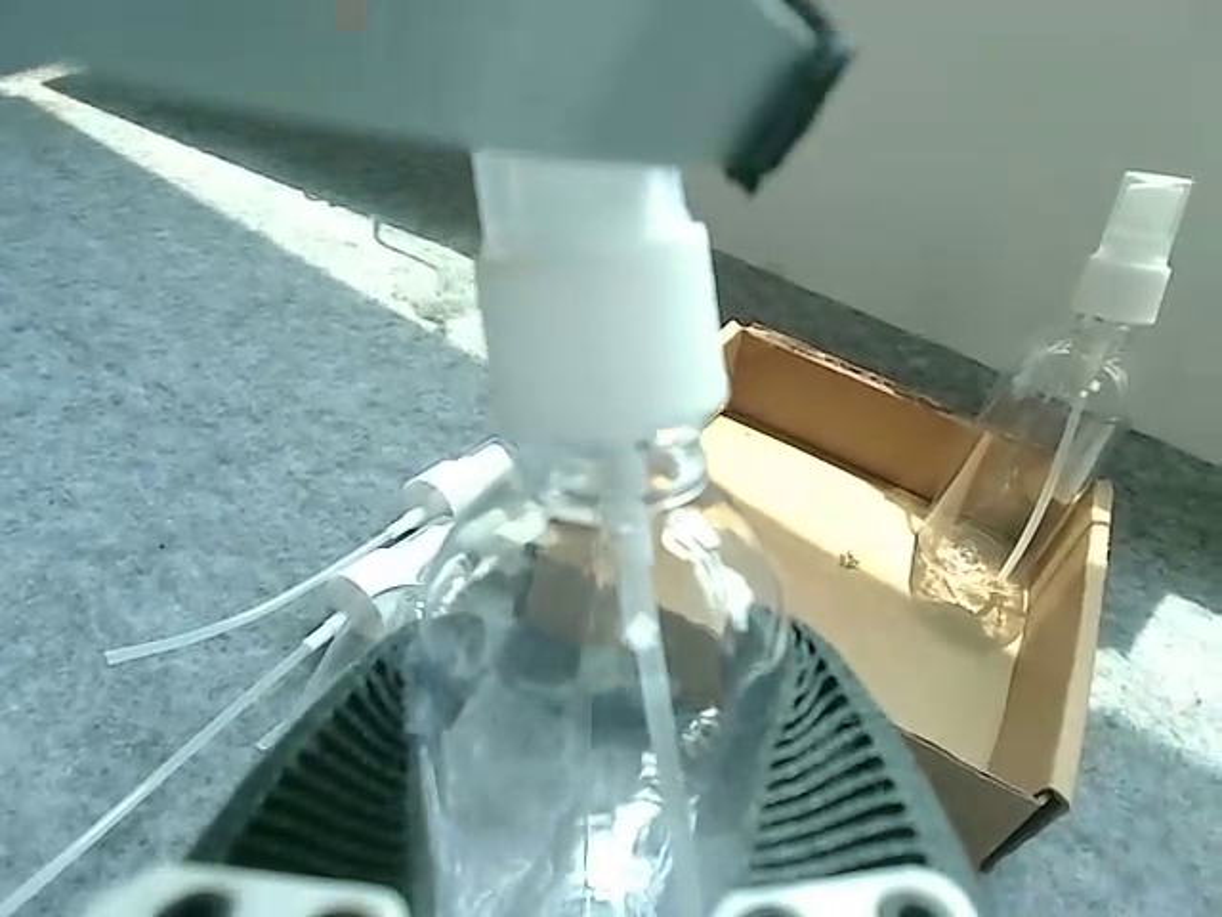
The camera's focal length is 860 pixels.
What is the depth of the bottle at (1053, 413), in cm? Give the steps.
Physical size: about 15.0 cm
Endpoints: (957, 606), (1172, 176)
Size in pixels = sqrt((1172 - 957)^2 + (606 - 176)^2) = 481 px
Distance = focal length * physical size / size in pixels = 860 * 15.0 / 481 = 26.8 cm
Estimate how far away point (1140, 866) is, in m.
0.238
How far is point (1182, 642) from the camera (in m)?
0.311
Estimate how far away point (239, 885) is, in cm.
7.0
